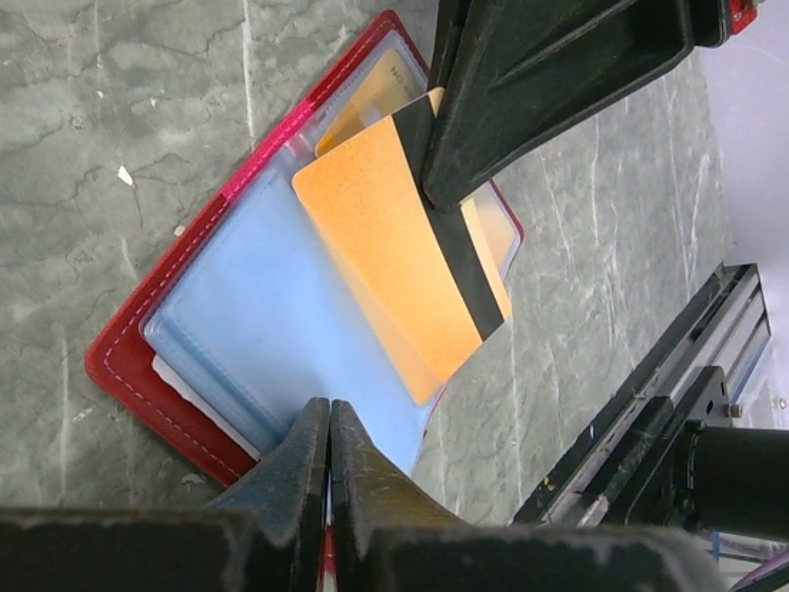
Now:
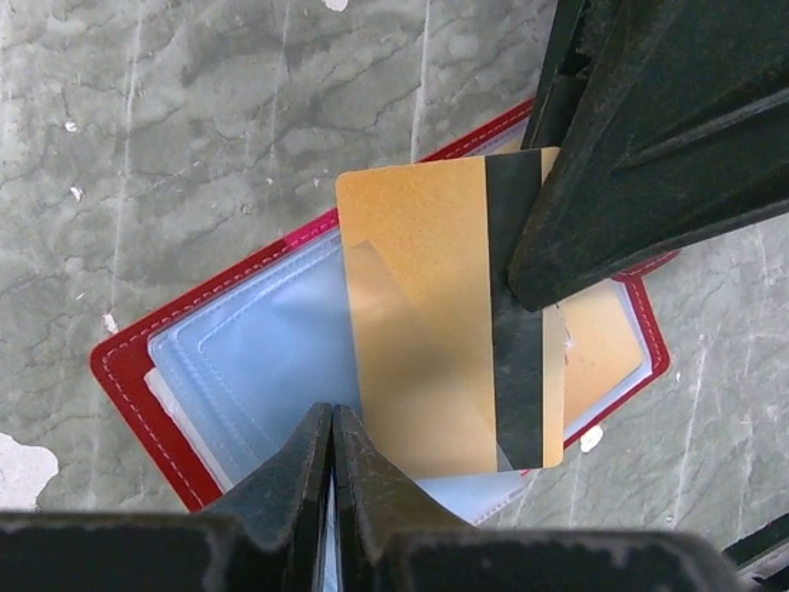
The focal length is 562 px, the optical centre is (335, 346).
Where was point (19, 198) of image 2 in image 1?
out of view
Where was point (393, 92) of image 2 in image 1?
[220, 22]
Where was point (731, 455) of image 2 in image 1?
[544, 379]
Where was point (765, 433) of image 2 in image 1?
[561, 359]
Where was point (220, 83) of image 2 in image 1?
out of view
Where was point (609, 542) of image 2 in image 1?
on the gripper
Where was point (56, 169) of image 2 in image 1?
out of view
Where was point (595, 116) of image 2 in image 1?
moved
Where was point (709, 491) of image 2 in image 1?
[536, 413]
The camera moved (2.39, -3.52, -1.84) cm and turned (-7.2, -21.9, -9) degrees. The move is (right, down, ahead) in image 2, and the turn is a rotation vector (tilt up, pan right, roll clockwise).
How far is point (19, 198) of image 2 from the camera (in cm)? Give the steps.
Same point in image 1: out of view, so can't triangulate
Depth by eye ≈ 12.9 cm
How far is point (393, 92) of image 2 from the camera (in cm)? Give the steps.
Same point in image 1: (220, 22)
Lens distortion: small
Corrected for the turn = (220, 22) rotated by (7.2, 21.9, 9) degrees = (500, -84)
Shift in y = -84 - 92 = -176 px
Pixels from centre = -84 - 346 = -430 px
Depth = (focal length * move down - pixels from centre * move ahead) / shift = (562 * (-3.52) - (-430) * (-1.84)) / (-176) = (-1978.24 - 791.2) / (-176) = -2769.44 / (-176) = 15.7 cm
